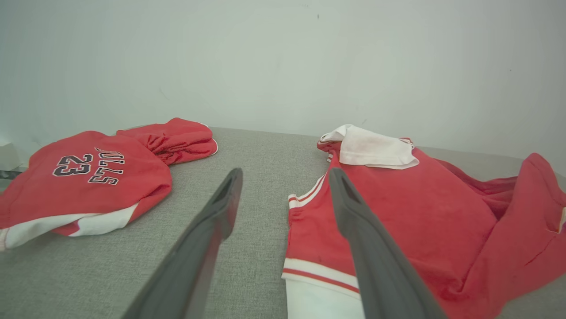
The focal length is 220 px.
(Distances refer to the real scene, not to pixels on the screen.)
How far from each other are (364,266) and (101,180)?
0.274 metres

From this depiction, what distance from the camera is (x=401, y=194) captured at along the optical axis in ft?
0.919

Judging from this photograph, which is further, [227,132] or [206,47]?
[206,47]

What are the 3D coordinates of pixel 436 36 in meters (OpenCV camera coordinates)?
(0.392, -0.342, 0.525)

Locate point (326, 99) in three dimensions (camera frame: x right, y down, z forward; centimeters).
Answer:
(12.1, -19.6, 59.9)

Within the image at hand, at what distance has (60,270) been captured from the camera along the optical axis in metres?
0.174

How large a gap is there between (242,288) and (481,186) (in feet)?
1.221

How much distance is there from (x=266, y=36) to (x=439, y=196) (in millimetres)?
508

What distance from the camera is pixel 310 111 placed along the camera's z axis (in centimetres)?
61.5

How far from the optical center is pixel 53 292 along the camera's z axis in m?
0.160

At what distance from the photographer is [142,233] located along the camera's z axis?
0.688ft

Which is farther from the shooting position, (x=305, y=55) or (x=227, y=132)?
(x=305, y=55)

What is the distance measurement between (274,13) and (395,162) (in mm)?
451

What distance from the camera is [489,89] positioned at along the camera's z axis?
1.921 feet

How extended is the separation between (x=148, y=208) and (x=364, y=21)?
60.3 cm

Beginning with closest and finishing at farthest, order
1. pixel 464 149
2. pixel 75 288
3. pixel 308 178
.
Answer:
pixel 75 288, pixel 308 178, pixel 464 149

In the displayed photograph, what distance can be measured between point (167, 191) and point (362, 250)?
241 mm

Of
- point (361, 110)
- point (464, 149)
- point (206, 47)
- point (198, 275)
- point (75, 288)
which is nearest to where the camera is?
point (198, 275)

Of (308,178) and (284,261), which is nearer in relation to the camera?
(284,261)

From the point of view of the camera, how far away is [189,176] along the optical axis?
289 mm

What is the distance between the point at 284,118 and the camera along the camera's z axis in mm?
622

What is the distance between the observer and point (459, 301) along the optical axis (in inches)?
7.02

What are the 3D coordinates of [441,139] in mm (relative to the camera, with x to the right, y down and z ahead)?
(501, -94, 659)
